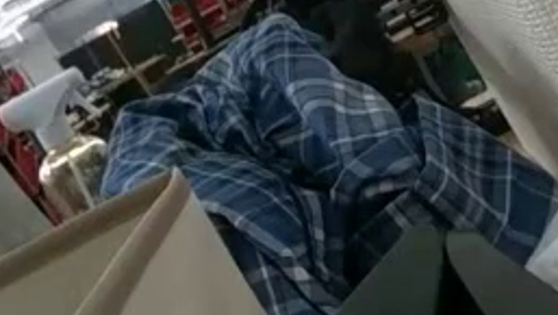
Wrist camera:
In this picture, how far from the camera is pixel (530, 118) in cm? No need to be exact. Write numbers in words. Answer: forty-six centimetres
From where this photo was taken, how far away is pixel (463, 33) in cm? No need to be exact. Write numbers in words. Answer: fifty-two centimetres
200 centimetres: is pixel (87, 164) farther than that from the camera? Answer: no
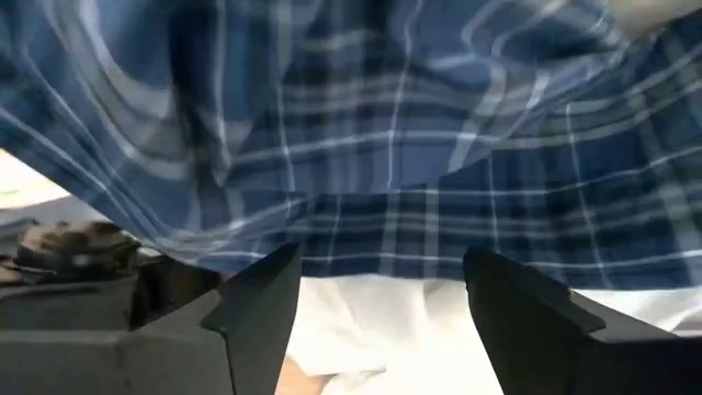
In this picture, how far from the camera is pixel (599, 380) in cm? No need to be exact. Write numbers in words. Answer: five centimetres
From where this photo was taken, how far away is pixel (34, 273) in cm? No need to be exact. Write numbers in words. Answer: fourteen centimetres
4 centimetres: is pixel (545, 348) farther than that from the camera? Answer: yes
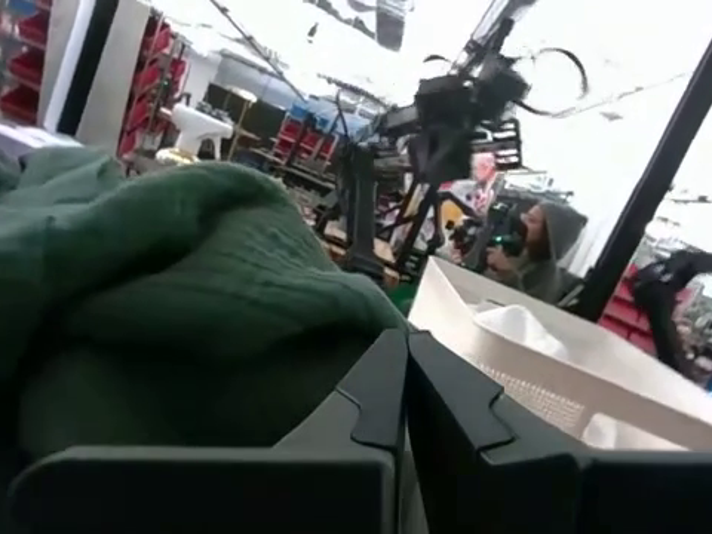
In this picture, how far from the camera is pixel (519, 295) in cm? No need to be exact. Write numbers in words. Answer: seventy-one centimetres
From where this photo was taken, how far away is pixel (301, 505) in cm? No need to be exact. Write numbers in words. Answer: four centimetres
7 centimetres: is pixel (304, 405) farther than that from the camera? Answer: yes
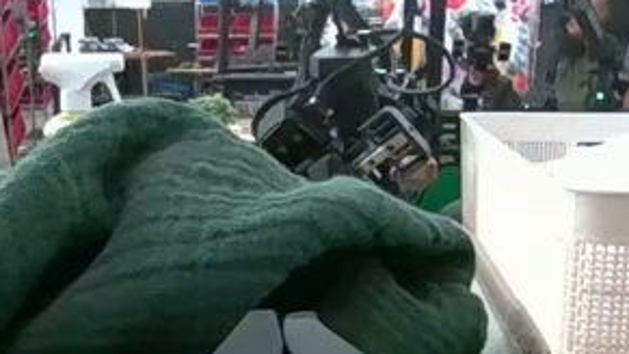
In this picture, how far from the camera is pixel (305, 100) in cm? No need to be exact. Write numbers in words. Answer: sixty-three centimetres
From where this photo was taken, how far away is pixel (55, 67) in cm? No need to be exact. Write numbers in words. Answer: seventy-one centimetres
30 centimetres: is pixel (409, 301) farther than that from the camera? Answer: no
